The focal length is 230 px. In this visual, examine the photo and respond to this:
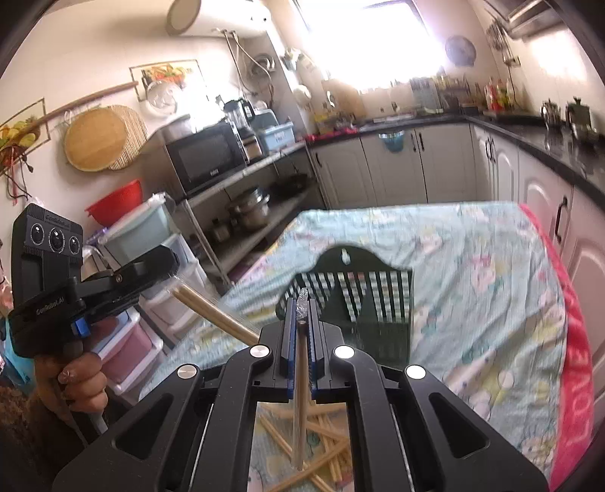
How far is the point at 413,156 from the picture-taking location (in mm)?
1408

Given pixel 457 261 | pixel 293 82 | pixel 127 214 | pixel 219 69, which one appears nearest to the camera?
pixel 457 261

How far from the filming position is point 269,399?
0.068m

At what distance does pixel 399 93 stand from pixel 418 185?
2.985 ft

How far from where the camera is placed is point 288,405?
0.917 ft

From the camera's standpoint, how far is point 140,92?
90.4 centimetres

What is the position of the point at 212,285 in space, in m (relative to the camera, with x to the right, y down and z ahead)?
(-0.433, 0.182, 1.079)

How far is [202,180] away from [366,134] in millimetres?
1168

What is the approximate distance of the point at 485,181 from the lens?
104.7cm

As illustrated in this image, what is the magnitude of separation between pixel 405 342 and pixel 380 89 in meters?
2.182

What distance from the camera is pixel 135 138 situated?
0.930m

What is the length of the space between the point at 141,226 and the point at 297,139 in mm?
1403

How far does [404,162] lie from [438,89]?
2.786ft

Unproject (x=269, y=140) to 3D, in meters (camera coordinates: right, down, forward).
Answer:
(-0.213, -0.729, 1.437)

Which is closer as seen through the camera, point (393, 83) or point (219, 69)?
point (219, 69)

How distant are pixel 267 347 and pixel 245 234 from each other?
4.211 feet

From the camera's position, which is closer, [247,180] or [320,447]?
[320,447]

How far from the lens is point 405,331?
0.228m

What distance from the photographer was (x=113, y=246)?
667 mm

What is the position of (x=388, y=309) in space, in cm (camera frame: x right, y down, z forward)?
(12.8, 8.9, 31.6)

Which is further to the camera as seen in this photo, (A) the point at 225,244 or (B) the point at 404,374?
(A) the point at 225,244

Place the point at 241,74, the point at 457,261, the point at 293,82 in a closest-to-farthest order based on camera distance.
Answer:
the point at 457,261, the point at 241,74, the point at 293,82

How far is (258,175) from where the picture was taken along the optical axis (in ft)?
5.947
